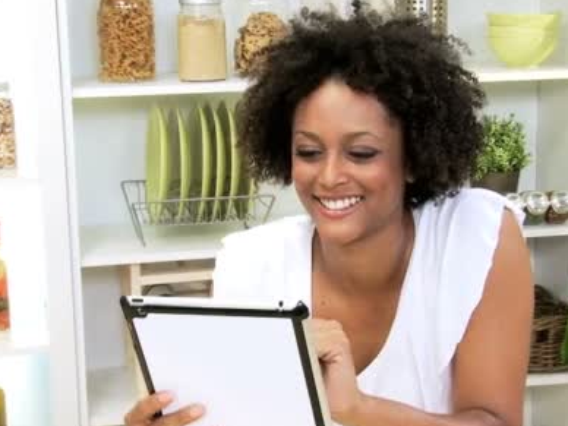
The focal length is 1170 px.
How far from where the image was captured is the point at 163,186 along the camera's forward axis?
2.60m

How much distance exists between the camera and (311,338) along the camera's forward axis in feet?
3.89

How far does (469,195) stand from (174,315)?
2.39ft

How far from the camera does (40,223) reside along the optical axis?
2793mm

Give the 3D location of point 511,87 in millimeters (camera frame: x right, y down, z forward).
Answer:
(595, -329, 3043)

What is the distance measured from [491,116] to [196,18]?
0.85 metres

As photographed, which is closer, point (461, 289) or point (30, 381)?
point (461, 289)

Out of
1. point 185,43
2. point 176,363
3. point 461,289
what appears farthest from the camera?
point 185,43

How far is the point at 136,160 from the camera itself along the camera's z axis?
288 cm

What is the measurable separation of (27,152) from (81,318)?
46cm

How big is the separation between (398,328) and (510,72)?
1193 millimetres

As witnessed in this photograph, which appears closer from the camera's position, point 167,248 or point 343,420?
point 343,420

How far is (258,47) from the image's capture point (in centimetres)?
263

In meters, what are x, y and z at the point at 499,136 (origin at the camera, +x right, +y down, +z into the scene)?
(0.53, -0.19, 2.85)

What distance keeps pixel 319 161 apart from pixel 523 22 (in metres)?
1.28

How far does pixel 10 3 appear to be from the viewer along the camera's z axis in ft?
7.88

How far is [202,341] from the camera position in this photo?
4.00 feet

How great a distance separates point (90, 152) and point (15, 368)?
0.55 meters

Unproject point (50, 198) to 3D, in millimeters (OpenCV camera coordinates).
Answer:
(-488, -31, 2439)

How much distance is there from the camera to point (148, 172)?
269 cm

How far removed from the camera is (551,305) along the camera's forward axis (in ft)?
9.52

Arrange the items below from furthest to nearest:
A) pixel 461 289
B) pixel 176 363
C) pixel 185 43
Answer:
pixel 185 43
pixel 461 289
pixel 176 363

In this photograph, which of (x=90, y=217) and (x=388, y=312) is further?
(x=90, y=217)
